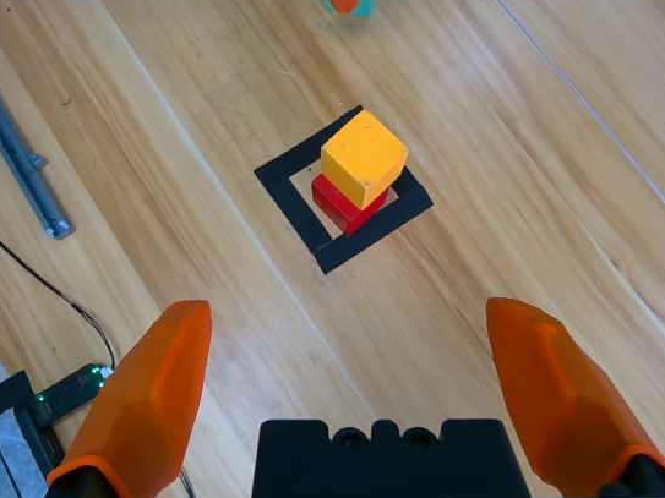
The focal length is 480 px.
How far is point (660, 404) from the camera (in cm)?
35.0
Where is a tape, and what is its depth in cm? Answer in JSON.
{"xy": [303, 223], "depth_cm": 37.4}
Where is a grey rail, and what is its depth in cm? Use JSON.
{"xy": [0, 121], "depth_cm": 37.4}
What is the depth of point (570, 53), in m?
0.397
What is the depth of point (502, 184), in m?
0.379
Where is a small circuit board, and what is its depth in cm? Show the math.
Position in the image: (55, 395)
Opposite edges: (63, 378), (80, 406)
Size in pixels = sqrt((80 - 63)^2 + (406 - 378)^2) = 33 px
Actual size ≈ 2.5 cm
Distance from the camera = focal length * actual size / size in pixels = 480 * 2.5 / 33 = 36.4 cm
